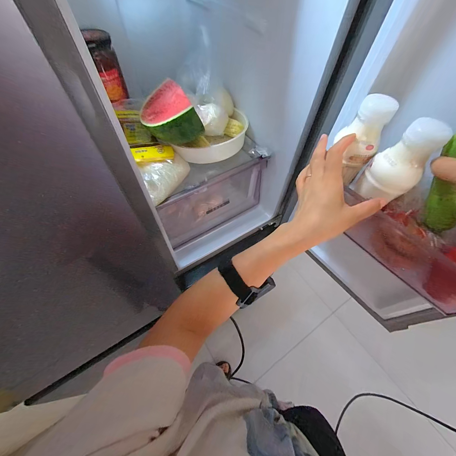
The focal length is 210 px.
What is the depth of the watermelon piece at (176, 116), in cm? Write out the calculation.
Edges: (151, 93), (195, 141)
Physical span ≈ 13.9 cm
Apparent span = √((195 - 151)² + (141 - 93)²) = 65 px
Depth = focal length · physical span / apparent span = 210 · 13.9 / 65 = 44.9 cm
